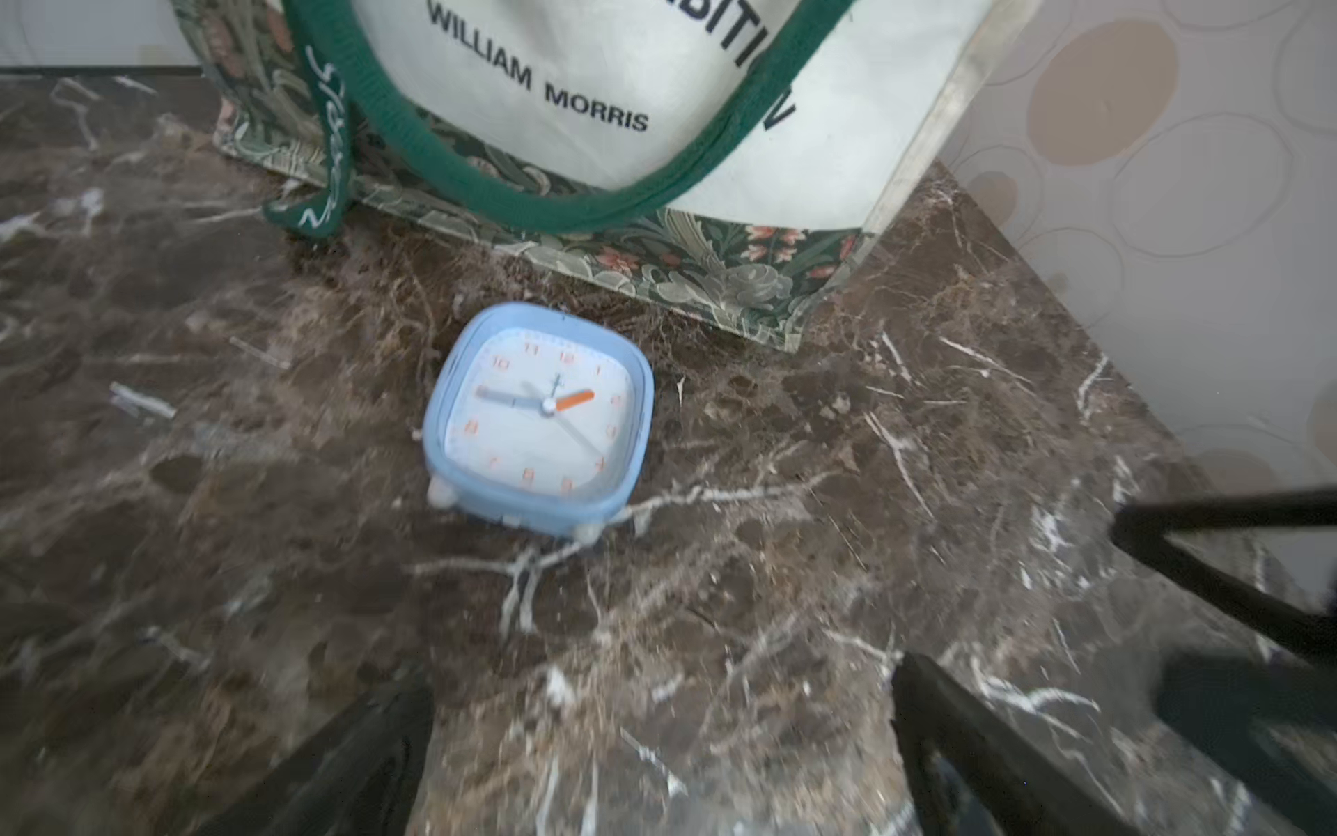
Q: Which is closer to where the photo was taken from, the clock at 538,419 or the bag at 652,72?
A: the bag
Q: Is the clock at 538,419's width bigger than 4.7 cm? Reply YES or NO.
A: YES
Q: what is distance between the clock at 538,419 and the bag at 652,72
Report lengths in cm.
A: 13.2 cm
